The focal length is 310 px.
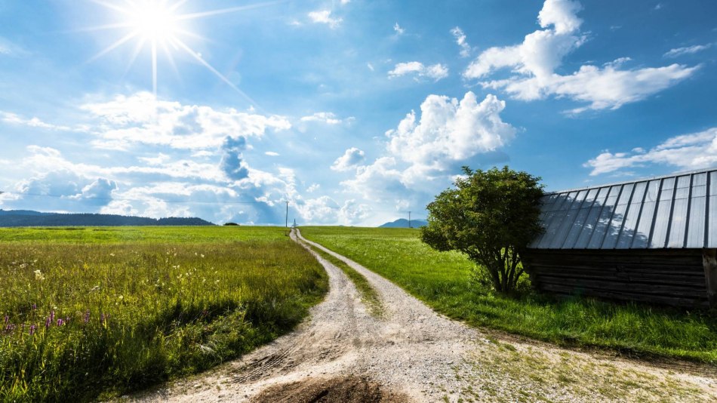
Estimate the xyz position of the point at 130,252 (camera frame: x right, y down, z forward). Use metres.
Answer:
(-17.23, 3.86, 23.38)

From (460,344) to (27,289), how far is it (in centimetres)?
1360

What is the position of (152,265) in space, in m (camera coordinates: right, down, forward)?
(-11.22, 3.47, 16.78)

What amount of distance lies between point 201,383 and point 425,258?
24.8 m

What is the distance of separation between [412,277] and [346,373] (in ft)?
39.6

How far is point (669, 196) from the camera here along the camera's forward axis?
11109 mm

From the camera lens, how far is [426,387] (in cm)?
607

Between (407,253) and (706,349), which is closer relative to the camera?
(706,349)

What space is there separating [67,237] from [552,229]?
67099mm

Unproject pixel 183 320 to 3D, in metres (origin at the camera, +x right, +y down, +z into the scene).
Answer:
(-5.04, 3.43, 8.91)

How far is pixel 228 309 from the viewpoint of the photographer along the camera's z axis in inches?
377

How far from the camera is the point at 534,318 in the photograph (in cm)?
1002

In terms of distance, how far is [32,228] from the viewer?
251ft

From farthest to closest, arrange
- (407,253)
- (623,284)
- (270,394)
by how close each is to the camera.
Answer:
1. (407,253)
2. (623,284)
3. (270,394)

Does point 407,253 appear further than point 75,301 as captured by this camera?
Yes

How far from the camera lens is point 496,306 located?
38.9 ft

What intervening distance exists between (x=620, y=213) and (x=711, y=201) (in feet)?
7.63

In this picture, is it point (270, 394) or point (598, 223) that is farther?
point (598, 223)

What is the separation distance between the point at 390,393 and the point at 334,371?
4.66 feet

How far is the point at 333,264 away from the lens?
84.8 ft

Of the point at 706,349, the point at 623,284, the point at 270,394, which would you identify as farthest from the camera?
the point at 623,284

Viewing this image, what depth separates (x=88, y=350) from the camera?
6332 mm

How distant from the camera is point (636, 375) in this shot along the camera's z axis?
672cm
